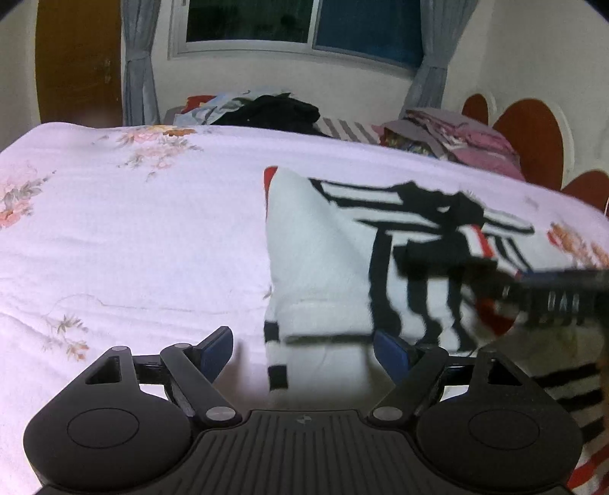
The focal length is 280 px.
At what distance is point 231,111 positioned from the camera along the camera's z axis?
41.51 inches

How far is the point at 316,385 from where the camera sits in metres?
0.161

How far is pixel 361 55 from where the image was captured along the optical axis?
146.7cm

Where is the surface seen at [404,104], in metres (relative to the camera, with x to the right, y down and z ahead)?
(0.682, -1.118, 1.659)

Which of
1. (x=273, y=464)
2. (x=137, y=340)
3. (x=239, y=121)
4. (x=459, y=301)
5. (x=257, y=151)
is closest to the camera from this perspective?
(x=273, y=464)

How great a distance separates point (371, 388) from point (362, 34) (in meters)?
2.012

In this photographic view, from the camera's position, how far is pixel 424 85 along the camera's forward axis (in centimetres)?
150.6

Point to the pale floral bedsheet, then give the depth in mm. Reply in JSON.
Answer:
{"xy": [133, 236], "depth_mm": 228}

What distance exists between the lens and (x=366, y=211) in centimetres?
31.7

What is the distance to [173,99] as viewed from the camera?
1470 millimetres

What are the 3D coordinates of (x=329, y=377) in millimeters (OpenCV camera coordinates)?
(14, 69, 164)

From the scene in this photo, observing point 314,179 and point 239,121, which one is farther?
point 239,121

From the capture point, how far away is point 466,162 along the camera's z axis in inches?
35.45

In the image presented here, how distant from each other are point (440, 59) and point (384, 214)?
187.1 cm

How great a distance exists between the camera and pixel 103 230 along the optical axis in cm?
22.7

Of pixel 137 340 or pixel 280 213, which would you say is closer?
pixel 137 340

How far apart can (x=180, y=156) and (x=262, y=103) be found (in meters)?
0.910

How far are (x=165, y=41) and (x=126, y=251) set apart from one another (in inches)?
73.26
